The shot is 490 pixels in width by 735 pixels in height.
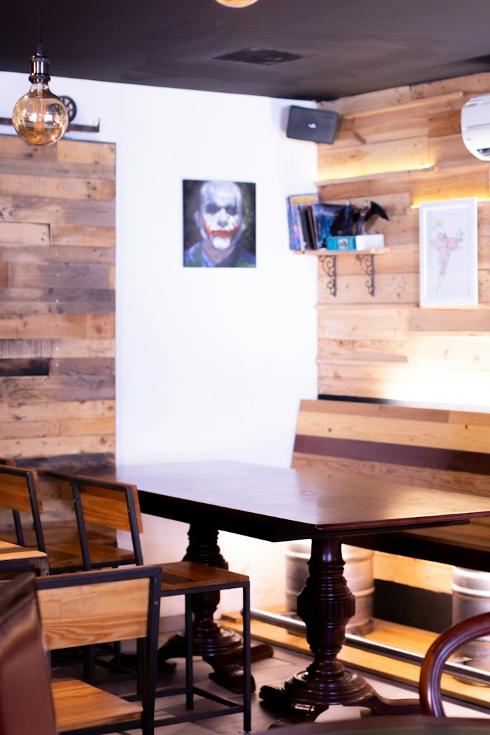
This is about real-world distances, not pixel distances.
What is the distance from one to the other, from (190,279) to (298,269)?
2.22ft

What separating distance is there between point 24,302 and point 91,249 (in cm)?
42

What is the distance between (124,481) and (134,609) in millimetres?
2072

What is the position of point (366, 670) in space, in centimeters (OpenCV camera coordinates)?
(53, 132, 516)

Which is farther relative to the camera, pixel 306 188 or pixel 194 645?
pixel 306 188

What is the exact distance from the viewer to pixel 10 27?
15.9 feet

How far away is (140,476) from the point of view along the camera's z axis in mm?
5252

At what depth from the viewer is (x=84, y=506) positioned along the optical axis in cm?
465

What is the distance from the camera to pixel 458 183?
227 inches

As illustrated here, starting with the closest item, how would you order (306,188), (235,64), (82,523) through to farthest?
(82,523), (235,64), (306,188)

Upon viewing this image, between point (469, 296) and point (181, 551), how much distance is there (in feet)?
6.41

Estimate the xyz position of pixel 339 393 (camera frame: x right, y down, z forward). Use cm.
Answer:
(52, 14, 651)

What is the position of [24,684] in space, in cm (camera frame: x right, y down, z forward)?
(-31, 45, 170)

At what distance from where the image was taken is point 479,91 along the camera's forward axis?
563cm

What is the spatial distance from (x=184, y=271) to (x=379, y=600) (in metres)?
1.97

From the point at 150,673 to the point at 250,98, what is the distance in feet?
13.3

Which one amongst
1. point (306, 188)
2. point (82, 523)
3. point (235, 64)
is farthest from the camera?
point (306, 188)

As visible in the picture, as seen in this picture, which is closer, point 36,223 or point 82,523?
point 82,523

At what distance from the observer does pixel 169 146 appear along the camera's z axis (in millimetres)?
6157

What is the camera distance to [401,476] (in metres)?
5.85

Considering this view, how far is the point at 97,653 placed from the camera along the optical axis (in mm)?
5548

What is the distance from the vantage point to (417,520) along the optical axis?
3945 mm

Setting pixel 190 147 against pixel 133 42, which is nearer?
pixel 133 42
